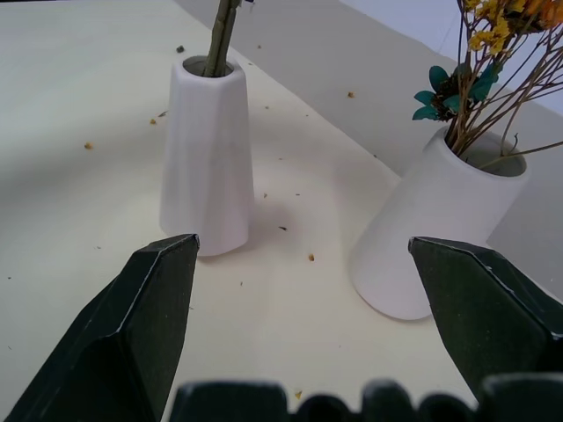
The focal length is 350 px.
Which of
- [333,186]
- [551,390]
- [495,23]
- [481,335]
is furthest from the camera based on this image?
[333,186]

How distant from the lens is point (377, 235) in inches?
9.93

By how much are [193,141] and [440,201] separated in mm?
152

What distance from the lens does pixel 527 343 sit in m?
0.06

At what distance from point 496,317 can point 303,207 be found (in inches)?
10.78

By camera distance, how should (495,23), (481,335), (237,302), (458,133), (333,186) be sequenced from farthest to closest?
(333,186)
(237,302)
(458,133)
(495,23)
(481,335)

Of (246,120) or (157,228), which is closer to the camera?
(246,120)

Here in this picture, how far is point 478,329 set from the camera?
0.07 meters

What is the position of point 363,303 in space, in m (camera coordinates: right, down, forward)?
(0.070, 0.075, 0.278)

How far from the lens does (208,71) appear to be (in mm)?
205

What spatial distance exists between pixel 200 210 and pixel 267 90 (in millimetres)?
307

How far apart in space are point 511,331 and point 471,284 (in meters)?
0.01

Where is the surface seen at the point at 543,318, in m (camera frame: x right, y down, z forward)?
(0.046, 0.019, 0.059)

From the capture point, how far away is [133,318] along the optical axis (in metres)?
0.06

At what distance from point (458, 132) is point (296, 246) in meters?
0.16

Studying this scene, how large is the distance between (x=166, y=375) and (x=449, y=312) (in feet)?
0.22

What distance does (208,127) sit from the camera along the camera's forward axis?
20.5 centimetres

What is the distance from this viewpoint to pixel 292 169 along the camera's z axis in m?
0.38

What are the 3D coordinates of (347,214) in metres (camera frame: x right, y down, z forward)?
(0.070, 0.003, 0.346)

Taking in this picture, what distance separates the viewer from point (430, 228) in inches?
8.40

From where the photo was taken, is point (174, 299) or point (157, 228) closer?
point (174, 299)

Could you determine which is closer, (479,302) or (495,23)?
(479,302)

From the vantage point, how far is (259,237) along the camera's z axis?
0.996 ft
